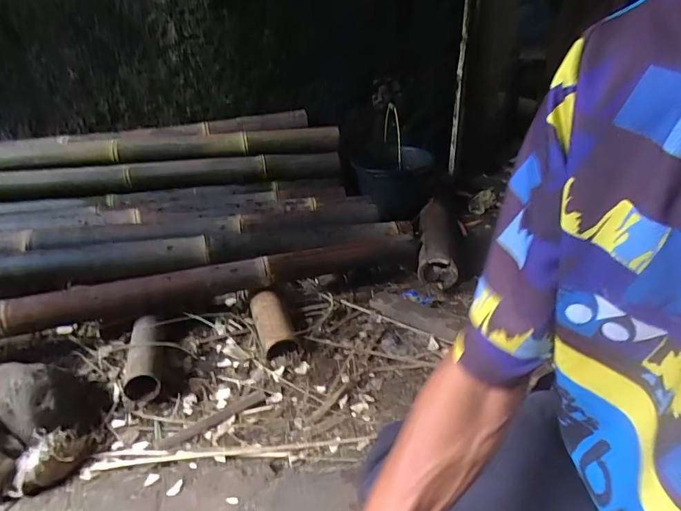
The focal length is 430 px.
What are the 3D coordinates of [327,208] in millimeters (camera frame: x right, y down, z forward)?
(-40, -137, 1250)

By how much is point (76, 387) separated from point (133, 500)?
273 millimetres

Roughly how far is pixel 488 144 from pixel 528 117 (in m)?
0.353

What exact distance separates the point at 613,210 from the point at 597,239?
0.018 meters

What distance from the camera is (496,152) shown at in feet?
6.334

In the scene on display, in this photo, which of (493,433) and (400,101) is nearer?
(493,433)

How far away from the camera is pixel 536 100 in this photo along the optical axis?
78.25 inches

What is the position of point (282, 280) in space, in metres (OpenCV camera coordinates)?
(-0.137, 0.057, 0.997)

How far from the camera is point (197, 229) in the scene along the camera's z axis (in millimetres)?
1072

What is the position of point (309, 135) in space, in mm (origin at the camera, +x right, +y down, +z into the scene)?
(-102, -389, 1384)

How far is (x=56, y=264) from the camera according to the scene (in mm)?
957

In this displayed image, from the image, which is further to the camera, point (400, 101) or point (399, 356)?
point (400, 101)

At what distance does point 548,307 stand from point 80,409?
31.88 inches

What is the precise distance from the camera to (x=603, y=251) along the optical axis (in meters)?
0.224

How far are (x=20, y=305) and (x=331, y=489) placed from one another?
664mm

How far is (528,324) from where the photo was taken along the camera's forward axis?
0.275 metres

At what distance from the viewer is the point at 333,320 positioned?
100.9cm

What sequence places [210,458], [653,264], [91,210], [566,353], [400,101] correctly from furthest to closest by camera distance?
[400,101]
[91,210]
[210,458]
[566,353]
[653,264]

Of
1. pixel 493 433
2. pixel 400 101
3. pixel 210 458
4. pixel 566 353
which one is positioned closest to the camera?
pixel 566 353

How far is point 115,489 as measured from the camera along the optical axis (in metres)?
0.634

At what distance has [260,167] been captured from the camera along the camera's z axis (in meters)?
1.330

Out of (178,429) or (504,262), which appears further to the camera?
(178,429)

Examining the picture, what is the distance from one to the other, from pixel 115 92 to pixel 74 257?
2.019ft
